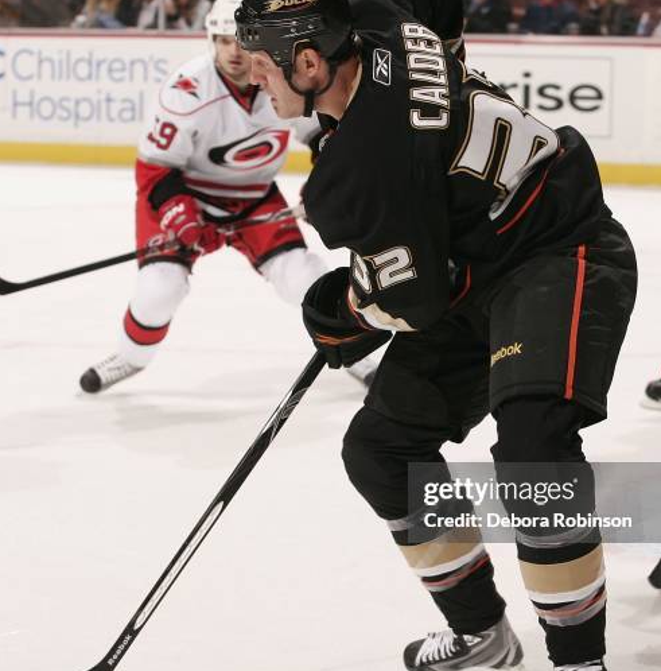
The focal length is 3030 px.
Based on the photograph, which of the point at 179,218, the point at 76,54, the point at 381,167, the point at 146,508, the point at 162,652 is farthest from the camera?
the point at 76,54

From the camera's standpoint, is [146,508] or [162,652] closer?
[162,652]

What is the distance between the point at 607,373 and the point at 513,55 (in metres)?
12.7

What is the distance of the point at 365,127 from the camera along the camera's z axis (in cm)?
362

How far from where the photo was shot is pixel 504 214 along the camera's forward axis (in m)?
3.84

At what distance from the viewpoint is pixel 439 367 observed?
162 inches

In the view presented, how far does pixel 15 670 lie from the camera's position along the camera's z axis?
4.36m

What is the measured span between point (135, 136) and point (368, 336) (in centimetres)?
1393

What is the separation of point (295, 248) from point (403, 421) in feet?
13.1

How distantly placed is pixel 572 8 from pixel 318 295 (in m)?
12.4

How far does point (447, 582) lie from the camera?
13.9 feet

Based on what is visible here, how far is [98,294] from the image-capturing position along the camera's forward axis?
1092cm

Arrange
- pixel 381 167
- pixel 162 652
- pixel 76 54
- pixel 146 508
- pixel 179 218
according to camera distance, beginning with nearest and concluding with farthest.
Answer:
pixel 381 167
pixel 162 652
pixel 146 508
pixel 179 218
pixel 76 54

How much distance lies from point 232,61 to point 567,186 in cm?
400

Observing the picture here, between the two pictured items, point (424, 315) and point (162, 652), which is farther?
point (162, 652)

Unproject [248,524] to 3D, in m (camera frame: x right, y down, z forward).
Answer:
(-0.16, 0.36, 5.79)

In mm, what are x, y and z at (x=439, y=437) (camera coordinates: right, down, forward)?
(149, 139, 4127)

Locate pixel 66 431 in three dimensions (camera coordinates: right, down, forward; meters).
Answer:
(-0.63, 0.23, 7.23)

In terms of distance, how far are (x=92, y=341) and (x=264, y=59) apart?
562 centimetres

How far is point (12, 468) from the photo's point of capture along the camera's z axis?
21.7ft

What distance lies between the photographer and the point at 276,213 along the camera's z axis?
807 centimetres

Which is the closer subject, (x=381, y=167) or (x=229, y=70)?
(x=381, y=167)

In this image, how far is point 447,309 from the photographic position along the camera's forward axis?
13.0 ft
